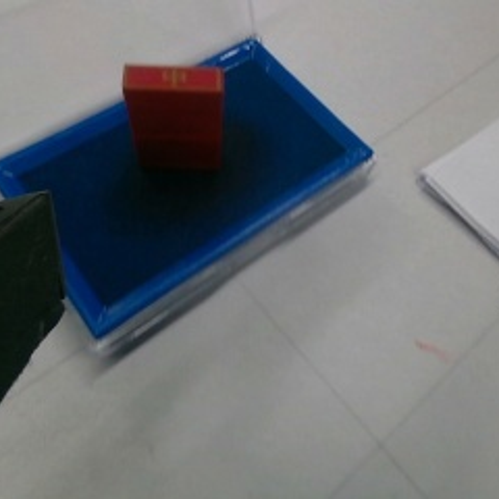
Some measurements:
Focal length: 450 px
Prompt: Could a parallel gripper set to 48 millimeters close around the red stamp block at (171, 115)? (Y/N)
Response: Y

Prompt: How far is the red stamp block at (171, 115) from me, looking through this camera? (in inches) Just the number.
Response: 6.0

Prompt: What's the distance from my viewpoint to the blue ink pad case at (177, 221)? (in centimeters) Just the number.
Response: 17.0

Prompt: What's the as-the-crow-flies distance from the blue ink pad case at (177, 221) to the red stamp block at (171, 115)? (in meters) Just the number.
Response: 0.039

